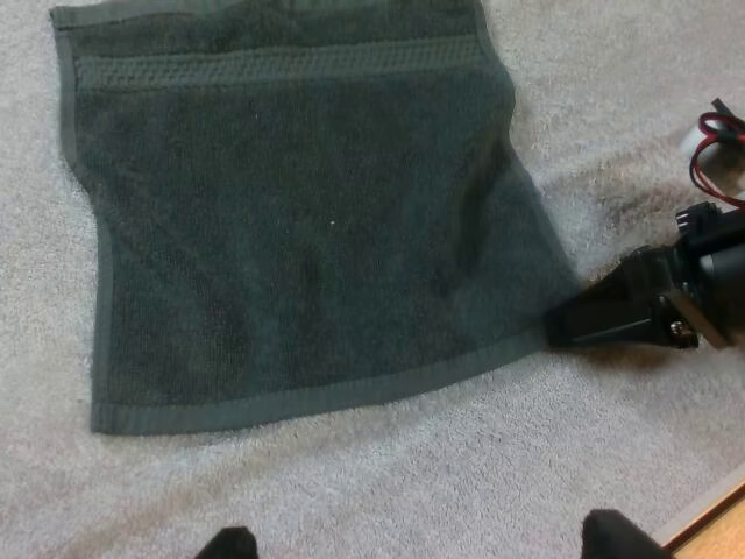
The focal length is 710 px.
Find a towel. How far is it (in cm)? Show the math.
Location: (304, 221)
Endpoints: (96, 222), (528, 177)
Size in pixels = √((528 − 96)² + (222 − 177)²) = 434 px
True size ≈ 25.1 cm
Distance from the camera = focal length × true size / size in pixels = 710 × 25.1 / 434 = 41.1 cm
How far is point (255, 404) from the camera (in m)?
0.361
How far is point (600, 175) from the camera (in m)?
0.450
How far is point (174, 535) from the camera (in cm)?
33.3
